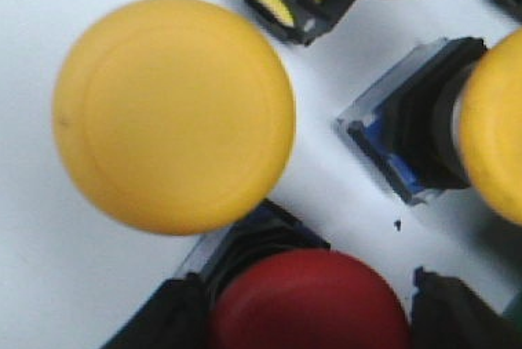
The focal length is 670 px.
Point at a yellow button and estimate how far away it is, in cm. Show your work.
Position in the image: (174, 106)
Opposite edges: (54, 115), (294, 115)
Size in the image = 294 - 54 = 240 px
True size ≈ 3.7 cm
Depth = focal length × true size / size in the image = 670 × 3.7 / 240 = 10.3 cm
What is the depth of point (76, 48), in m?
0.105
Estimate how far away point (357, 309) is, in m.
0.119
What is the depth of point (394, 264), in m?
0.200
